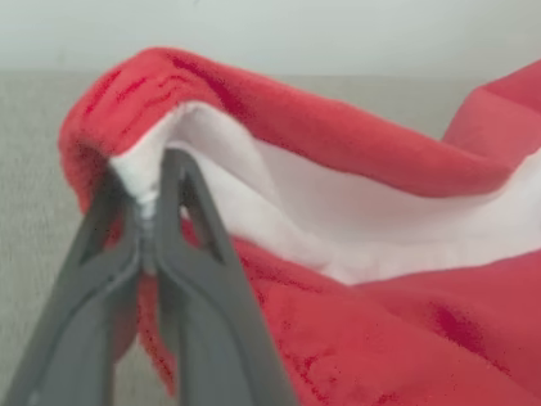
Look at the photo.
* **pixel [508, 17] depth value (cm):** 77.3
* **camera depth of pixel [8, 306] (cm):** 22.7
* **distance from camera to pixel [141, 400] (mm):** 210
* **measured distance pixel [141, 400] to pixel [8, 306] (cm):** 6.5
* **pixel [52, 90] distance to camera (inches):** 14.2
